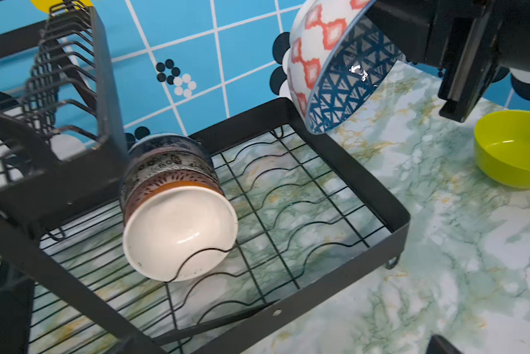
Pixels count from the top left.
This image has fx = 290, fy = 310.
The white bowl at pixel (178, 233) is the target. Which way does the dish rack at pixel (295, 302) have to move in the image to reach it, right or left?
left
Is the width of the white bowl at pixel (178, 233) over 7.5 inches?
no
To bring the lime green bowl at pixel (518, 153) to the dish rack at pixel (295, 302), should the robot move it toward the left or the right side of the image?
left
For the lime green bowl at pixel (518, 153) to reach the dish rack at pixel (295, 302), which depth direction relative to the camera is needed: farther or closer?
closer
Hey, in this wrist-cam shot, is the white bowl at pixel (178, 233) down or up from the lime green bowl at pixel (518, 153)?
down
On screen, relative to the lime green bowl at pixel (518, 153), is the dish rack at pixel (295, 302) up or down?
down
